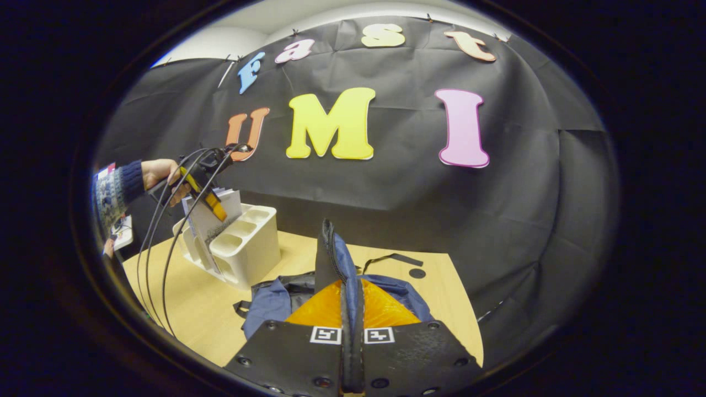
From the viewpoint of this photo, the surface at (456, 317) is 320 mm away.
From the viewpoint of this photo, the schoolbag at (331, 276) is 150 mm away.
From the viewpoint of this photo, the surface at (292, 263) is 556 mm away.
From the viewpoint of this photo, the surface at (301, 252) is 627 mm away.
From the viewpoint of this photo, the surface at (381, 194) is 578 mm away.
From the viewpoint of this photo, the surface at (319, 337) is 62 mm away.
